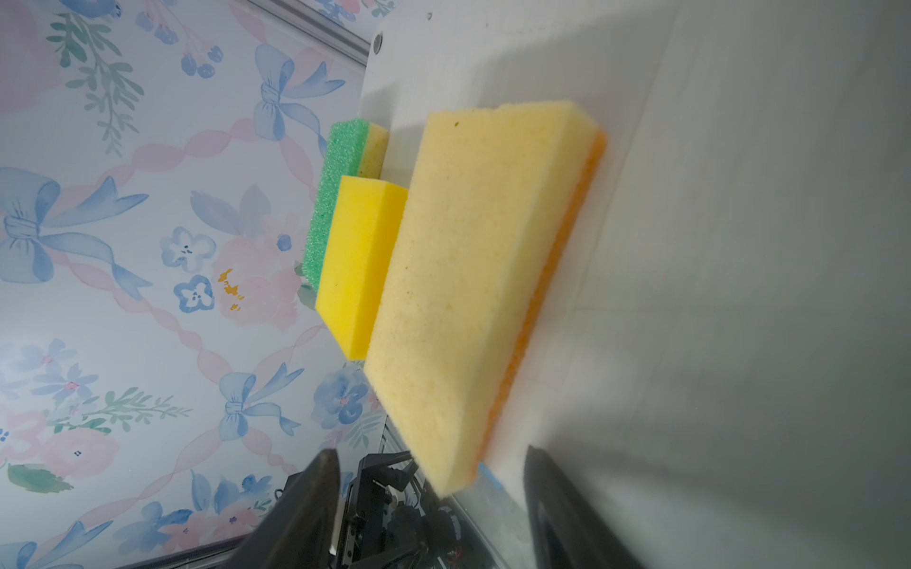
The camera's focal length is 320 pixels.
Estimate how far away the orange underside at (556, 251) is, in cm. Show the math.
Real size ~ 10.0 cm
Endpoints: (483, 439), (604, 132)
Size in the image = sqrt((604 - 483)**2 + (439 - 132)**2) = 330 px
Depth = focal length * real size / size in the image = 320 * 10.0 / 330 = 9.7 cm
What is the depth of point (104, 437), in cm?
53.1
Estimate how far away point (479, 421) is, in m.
0.10
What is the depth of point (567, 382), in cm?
9.2
